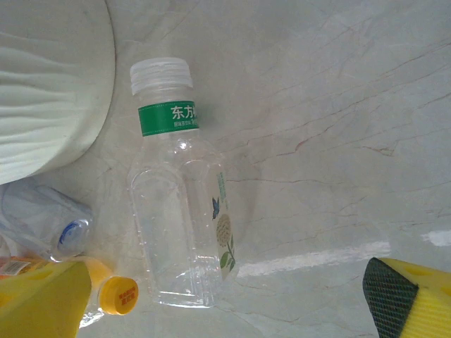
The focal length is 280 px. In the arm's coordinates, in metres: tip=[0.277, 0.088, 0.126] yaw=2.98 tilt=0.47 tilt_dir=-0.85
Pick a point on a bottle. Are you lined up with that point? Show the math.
Bottle: at (176, 175)
Spot straight below the gripper: (285, 192)
Error right in the image ~ -0.056 m
Error up in the image ~ 0.019 m
Image right, in the arm's axes = (cos(yaw), sin(yaw)) = (cos(2.98), sin(2.98)) = (-0.987, 0.161)
Image up, in the arm's axes = (-sin(yaw), cos(yaw)) = (-0.161, -0.987)
Move = error right * image right + error up * image up = -0.056 * (-0.987, 0.161) + 0.019 * (-0.161, -0.987) = (0.052, -0.028) m
Target = tip + move = (0.277, 0.088) + (0.052, -0.028) = (0.329, 0.060) m
Distance to move = sqrt(0.052**2 + (-0.028)**2) = 0.059 m
Lined up (within 0.02 m)? 0.059 >= 0.02, so no
